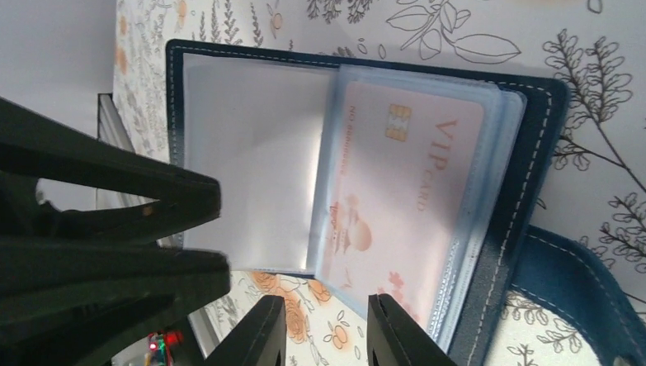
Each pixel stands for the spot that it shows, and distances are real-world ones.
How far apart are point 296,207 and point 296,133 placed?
0.03 metres

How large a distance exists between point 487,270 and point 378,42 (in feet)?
0.29

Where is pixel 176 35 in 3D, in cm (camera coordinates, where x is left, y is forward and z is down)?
(11.5, 27.7, -11.5)

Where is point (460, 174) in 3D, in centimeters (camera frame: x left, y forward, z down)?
(-4.1, 10.4, -0.2)

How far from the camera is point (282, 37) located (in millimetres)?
178

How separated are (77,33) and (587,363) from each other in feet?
1.81

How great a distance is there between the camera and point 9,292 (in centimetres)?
6.9

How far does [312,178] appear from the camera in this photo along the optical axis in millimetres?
152

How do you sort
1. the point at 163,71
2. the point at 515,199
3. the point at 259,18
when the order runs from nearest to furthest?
the point at 515,199, the point at 259,18, the point at 163,71

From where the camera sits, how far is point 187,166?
14.7 centimetres

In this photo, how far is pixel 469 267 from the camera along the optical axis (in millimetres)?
110

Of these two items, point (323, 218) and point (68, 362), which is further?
point (323, 218)

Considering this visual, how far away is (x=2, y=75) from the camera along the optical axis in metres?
0.42

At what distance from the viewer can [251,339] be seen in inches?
2.70

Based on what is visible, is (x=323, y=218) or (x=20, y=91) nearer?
(x=323, y=218)

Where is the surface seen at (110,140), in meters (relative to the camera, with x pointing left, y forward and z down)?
(0.288, 0.479, -0.057)

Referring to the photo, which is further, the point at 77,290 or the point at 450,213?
the point at 450,213

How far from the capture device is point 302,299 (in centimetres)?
19.6

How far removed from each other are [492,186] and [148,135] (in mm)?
355

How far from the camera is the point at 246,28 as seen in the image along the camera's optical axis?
201mm

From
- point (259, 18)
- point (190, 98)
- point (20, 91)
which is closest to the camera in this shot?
point (190, 98)

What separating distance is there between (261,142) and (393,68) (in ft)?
0.19

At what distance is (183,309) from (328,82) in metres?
0.09
